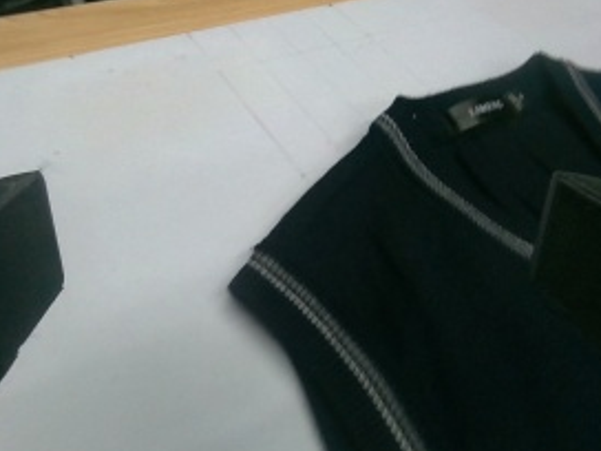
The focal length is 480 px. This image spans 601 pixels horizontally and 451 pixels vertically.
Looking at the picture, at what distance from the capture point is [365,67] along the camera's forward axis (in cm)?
32.8

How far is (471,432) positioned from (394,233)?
9.3 centimetres

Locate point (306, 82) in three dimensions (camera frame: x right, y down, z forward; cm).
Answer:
(0.3, -9.2, 30.8)

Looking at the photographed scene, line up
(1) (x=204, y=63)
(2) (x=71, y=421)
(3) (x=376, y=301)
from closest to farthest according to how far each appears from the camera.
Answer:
(2) (x=71, y=421)
(3) (x=376, y=301)
(1) (x=204, y=63)

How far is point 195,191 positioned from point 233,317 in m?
0.072

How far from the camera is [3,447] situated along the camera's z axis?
0.509 feet

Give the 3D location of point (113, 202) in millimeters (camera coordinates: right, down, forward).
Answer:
(-90, -11, 225)

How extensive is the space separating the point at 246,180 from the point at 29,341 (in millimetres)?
123

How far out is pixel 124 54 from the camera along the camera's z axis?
0.989 feet

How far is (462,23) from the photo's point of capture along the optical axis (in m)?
0.387

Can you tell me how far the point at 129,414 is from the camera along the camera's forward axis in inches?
6.60

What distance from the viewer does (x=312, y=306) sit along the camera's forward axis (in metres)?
0.199

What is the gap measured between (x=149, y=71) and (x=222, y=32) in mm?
69

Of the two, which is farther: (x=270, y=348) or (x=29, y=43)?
(x=29, y=43)

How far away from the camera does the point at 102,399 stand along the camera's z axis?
16.9cm

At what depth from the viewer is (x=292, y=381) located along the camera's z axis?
0.185 m

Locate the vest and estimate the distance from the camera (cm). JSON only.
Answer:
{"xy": [467, 319], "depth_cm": 20.8}
